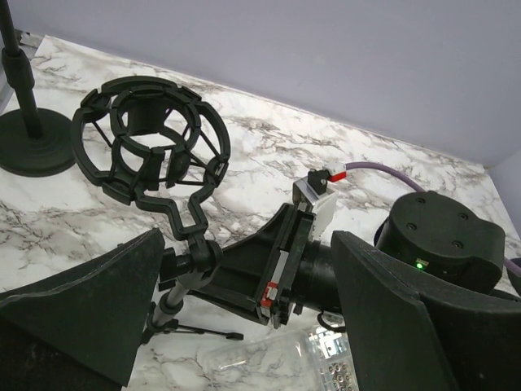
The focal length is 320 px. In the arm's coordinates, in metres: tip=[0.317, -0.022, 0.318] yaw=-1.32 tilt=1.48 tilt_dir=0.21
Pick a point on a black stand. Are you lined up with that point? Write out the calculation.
Black stand: pixel (35, 134)
Going straight down, the gripper lands at: (159, 344)
Error right in the image ~ -0.209 m
Error up in the image ~ 0.236 m
Image right, in the arm's axes = (cos(yaw), sin(yaw)) = (cos(-1.32), sin(-1.32)) = (0.248, -0.969)
Image up, in the arm's axes = (-sin(yaw), cos(yaw)) = (0.969, 0.248)
Move = error right * image right + error up * image up = -0.209 * (0.248, -0.969) + 0.236 * (0.969, 0.248) = (0.177, 0.261) m
New position = tip + move = (0.317, -0.022) + (0.177, 0.261) = (0.494, 0.239) m
Distance to move = sqrt(0.177**2 + 0.261**2) = 0.315 m
Lined up (within 0.02 m)? 0.315 >= 0.02, so no
